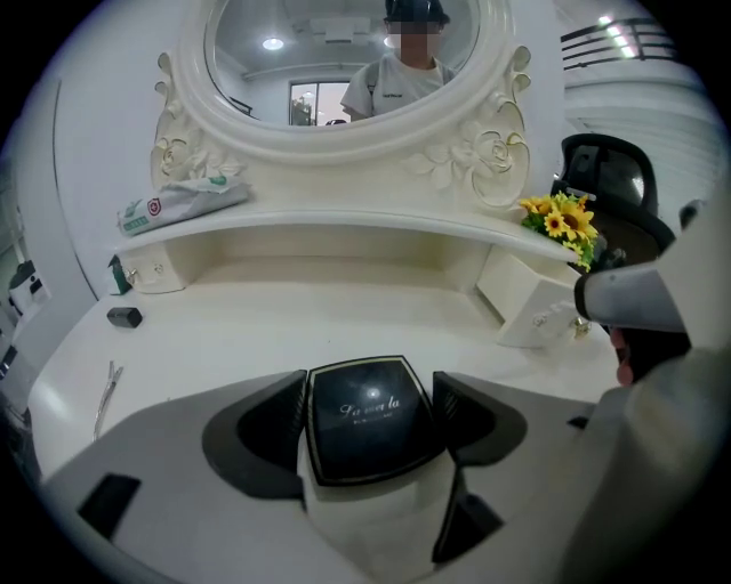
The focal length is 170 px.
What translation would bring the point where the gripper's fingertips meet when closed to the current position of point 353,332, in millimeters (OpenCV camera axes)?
(-21, -16, 43)

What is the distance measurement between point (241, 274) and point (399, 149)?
27.3cm

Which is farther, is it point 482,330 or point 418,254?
point 418,254

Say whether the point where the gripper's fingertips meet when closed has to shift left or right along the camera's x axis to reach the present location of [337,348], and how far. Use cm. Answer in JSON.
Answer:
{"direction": "left", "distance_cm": 3.3}

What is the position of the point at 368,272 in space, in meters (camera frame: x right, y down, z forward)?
(0.001, -0.026, 0.235)

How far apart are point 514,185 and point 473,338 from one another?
269mm

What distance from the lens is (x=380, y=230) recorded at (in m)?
0.245

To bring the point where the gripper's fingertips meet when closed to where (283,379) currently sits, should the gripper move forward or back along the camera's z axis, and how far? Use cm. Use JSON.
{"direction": "back", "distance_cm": 3.2}

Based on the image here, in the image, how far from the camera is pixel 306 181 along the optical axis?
0.210 m

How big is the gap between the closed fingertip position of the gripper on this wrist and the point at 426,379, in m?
0.049

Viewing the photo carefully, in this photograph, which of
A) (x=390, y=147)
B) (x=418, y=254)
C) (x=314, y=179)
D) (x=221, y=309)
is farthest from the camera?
(x=418, y=254)

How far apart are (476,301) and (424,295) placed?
0.230 feet

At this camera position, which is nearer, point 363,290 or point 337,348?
point 337,348

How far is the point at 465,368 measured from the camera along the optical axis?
12.5 cm

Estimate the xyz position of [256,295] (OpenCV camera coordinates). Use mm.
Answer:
(-130, 6, 181)

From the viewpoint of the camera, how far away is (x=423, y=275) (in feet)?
0.780

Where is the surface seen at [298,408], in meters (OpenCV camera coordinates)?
(-0.037, 0.063, 0.078)

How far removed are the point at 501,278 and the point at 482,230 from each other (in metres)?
0.059

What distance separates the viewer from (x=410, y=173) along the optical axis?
0.210m

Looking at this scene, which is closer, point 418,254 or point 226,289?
point 226,289

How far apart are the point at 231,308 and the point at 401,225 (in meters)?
0.196

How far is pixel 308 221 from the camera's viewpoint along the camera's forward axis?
137mm

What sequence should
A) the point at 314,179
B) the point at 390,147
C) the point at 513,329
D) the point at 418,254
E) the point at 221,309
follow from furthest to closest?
the point at 418,254 → the point at 314,179 → the point at 390,147 → the point at 221,309 → the point at 513,329

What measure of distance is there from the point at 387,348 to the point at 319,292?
0.102 m

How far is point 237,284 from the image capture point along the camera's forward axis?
0.193 metres

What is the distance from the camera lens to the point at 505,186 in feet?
0.695

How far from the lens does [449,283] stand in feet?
0.741
